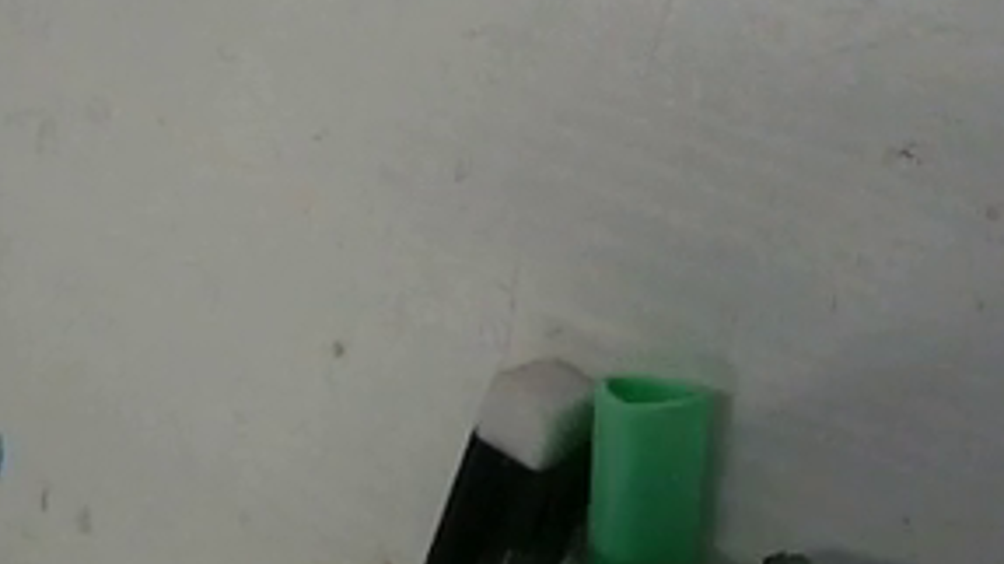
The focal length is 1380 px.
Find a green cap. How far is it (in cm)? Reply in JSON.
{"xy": [641, 555], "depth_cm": 14.9}
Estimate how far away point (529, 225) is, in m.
0.157
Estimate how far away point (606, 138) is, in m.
0.151
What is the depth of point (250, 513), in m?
0.182
